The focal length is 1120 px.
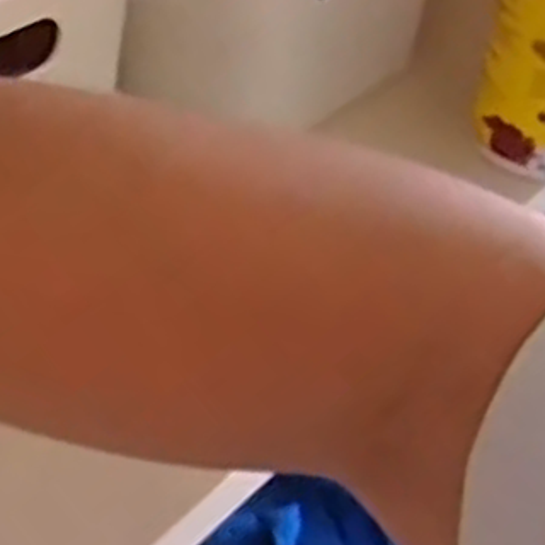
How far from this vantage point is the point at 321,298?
0.222 metres

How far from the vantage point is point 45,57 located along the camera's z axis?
14.52 inches

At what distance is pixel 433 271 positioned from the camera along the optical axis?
0.228 m

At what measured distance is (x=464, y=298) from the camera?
0.741ft

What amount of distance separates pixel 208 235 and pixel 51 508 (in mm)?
135

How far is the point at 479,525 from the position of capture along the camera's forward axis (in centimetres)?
22.3

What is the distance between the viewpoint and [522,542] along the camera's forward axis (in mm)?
216

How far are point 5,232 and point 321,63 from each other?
0.795ft

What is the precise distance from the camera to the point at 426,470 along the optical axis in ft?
0.778

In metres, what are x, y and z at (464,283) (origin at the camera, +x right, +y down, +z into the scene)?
(0.039, 0.002, 0.227)

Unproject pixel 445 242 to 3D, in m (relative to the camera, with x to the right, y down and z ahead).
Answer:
(0.036, -0.006, 0.233)

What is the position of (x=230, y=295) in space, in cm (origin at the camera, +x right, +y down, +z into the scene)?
(-0.8, 0.4, 22.0)

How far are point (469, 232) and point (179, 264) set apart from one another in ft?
0.204

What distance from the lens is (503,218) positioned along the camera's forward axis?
9.51 inches

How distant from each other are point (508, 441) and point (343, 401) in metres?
0.036

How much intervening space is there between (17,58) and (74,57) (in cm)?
2.1

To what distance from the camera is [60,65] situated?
37.3 cm
